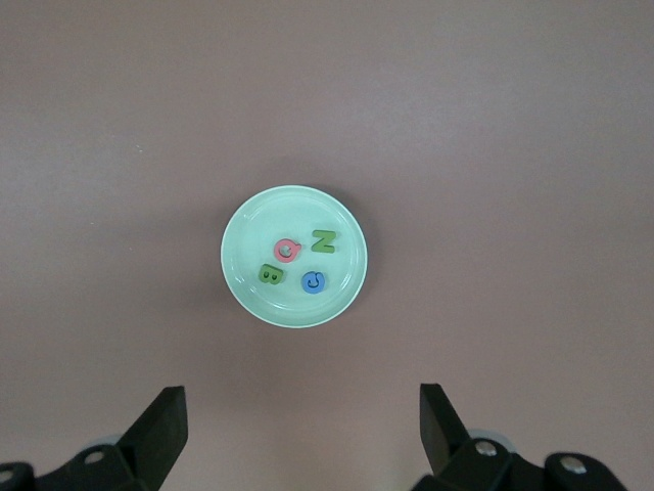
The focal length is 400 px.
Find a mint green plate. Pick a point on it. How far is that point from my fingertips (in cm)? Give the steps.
Where the fingertips would meet: at (303, 391), depth ≈ 16.4 cm
Mint green plate: at (284, 212), depth ≈ 54.1 cm
Forward = object depth − fingertip depth = 54.1 − 16.4 = 37.7 cm
Right of the fingertips ≈ -5.0 cm
Down from the fingertips ≈ -10.7 cm
Straight-line distance = √(forward² + right² + down²) = √(37.7² + (-5.0)² + (-10.7)²) = 39.5 cm
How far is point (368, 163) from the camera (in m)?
0.524
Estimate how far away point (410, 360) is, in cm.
58.2
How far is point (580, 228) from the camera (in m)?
0.527
